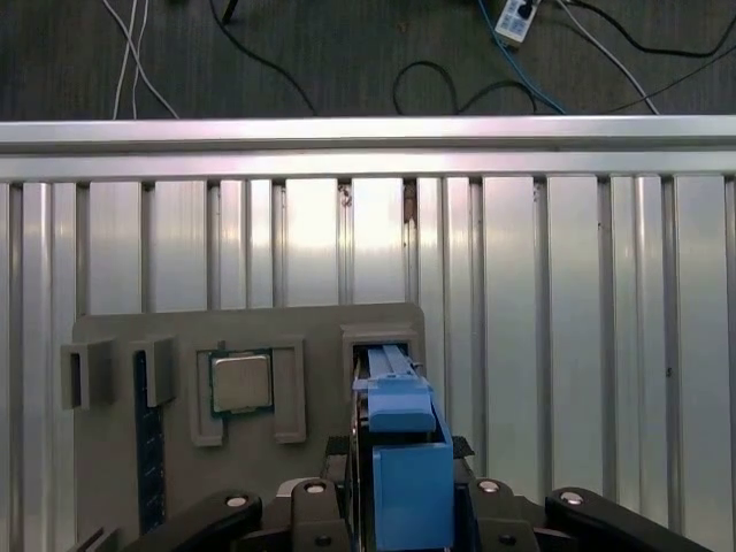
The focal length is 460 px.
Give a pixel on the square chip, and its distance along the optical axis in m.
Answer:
[243,383], 0.258 m

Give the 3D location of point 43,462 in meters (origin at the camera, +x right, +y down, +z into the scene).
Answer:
(-0.195, 0.110, 0.273)

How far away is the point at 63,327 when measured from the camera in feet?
0.903

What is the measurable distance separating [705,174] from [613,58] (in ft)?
3.544

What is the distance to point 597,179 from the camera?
0.925ft

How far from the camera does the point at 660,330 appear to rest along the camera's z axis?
28.0cm

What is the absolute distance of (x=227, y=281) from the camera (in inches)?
10.92

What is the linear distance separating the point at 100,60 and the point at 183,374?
1.196 metres

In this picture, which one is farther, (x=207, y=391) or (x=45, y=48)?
(x=45, y=48)

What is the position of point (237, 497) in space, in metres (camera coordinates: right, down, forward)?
(-0.030, 0.051, 0.107)

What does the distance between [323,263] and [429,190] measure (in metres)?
0.079

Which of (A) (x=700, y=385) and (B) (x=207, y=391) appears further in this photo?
(A) (x=700, y=385)

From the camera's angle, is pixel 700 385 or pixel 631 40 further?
pixel 631 40

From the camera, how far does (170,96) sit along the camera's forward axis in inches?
44.37

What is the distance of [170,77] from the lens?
112.8 centimetres

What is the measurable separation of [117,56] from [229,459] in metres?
1.218

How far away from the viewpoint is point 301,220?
27.9cm

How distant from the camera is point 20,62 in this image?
3.711ft
